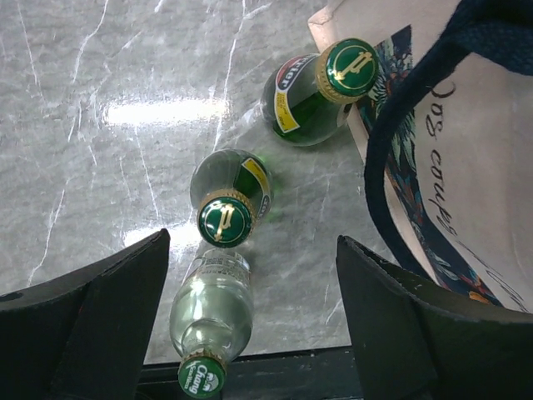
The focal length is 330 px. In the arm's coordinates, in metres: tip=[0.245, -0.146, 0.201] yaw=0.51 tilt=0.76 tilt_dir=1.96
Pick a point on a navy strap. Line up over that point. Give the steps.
Navy strap: at (489, 28)
Spot straight below the gripper: (251, 237)
Error right in the picture: about 0.064 m
Error up in the picture: about 0.074 m
Picture right, in the arm's axes = (cos(yaw), sin(yaw)) = (cos(0.51), sin(0.51)) = (0.873, 0.488)
Picture up, in the arm's axes = (-sin(yaw), cos(yaw)) = (-0.488, 0.873)
Move = error right * picture right + error up * picture up = 0.064 * (0.873, 0.488) + 0.074 * (-0.488, 0.873) = (0.020, 0.096) m
Target = tip + move = (0.245, -0.146) + (0.020, 0.096) = (0.265, -0.050) m
Distance to move = sqrt(0.020^2 + 0.096^2) = 0.098 m
Lined up to begin with (within 0.02 m)? 0.098 >= 0.02, so no
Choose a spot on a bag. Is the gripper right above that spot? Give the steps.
Bag: at (445, 118)
Spot straight below the gripper: (251, 237)
Error right in the picture: about 0.091 m
Error up in the picture: about 0.057 m
Picture right, in the arm's axes = (cos(yaw), sin(yaw)) = (cos(0.51), sin(0.51)) = (0.873, 0.488)
Picture up, in the arm's axes = (-sin(yaw), cos(yaw)) = (-0.488, 0.873)
Move = error right * picture right + error up * picture up = 0.091 * (0.873, 0.488) + 0.057 * (-0.488, 0.873) = (0.052, 0.094) m
Target = tip + move = (0.245, -0.146) + (0.052, 0.094) = (0.297, -0.052) m
Distance to move = sqrt(0.052^2 + 0.094^2) = 0.107 m
Lined up (within 0.02 m)? 0.107 >= 0.02, so no
